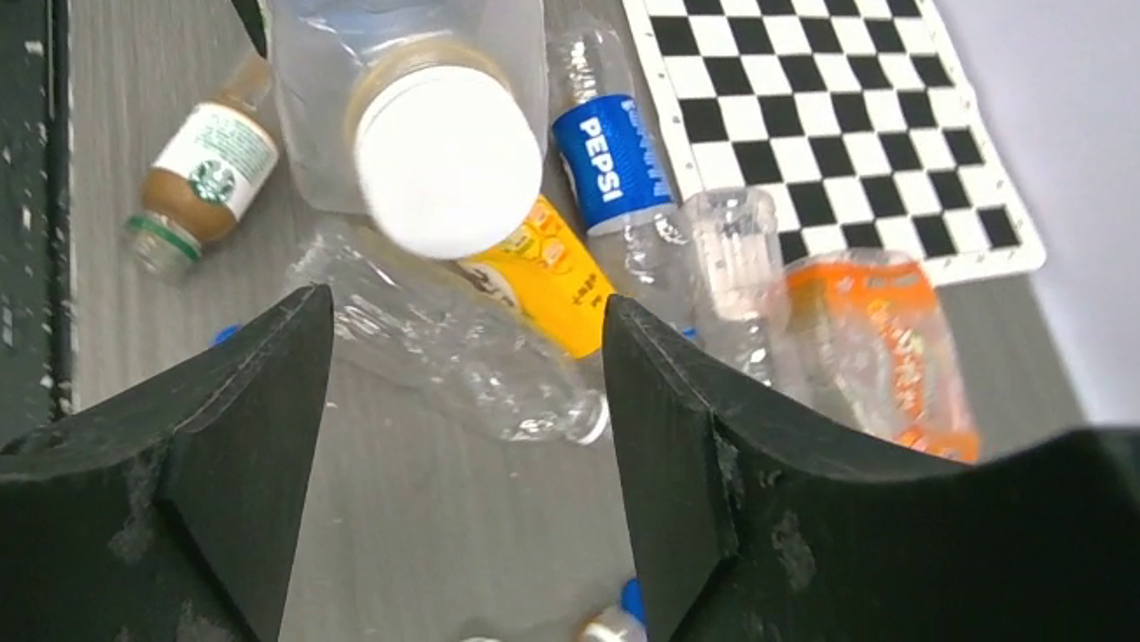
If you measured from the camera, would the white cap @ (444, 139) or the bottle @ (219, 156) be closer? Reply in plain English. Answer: The closer one is the white cap.
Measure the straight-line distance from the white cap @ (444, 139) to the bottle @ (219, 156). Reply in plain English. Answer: About 26.9 cm.
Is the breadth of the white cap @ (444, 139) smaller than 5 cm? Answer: Yes.
